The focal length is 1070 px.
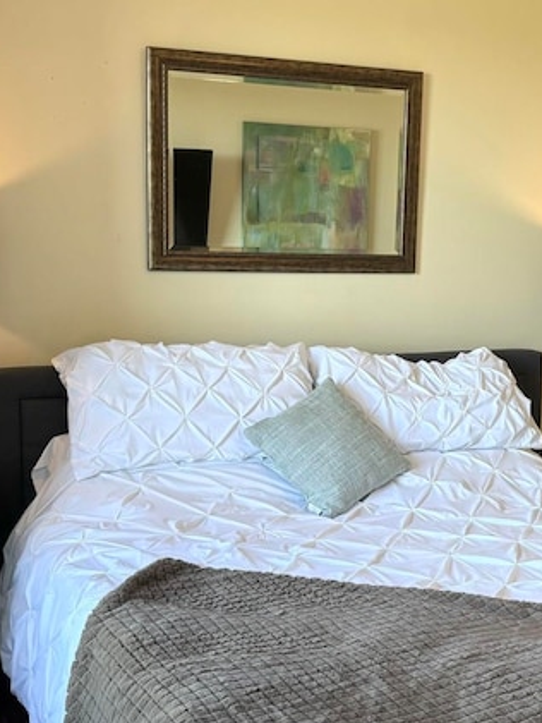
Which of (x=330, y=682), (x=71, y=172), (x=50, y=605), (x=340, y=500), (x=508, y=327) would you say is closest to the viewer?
(x=330, y=682)

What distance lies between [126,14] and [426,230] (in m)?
1.27

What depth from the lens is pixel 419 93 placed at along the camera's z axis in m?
3.82

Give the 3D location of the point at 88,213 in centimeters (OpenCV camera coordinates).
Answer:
(-58, -47, 349)

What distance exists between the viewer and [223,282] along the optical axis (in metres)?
3.66

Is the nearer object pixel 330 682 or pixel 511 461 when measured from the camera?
pixel 330 682

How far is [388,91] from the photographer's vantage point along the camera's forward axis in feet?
12.5

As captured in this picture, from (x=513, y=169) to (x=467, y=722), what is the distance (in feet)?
9.02

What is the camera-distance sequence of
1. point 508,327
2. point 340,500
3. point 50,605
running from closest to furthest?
1. point 50,605
2. point 340,500
3. point 508,327

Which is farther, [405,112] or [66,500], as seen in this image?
[405,112]

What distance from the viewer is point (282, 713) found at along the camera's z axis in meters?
1.69

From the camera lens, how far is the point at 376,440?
3.17 metres

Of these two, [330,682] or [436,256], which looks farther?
[436,256]

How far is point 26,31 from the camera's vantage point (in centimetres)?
337

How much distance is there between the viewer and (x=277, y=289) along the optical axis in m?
3.73

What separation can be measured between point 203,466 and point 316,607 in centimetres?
103

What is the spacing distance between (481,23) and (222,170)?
3.73 ft

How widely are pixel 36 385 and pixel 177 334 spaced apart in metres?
0.51

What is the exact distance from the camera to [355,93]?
376cm

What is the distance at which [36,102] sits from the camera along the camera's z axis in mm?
3401

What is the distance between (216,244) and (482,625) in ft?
6.14

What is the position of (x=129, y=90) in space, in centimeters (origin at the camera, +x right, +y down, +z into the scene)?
(-44, -86, 349)

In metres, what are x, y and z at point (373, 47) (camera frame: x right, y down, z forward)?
(0.36, -1.09, 3.77)
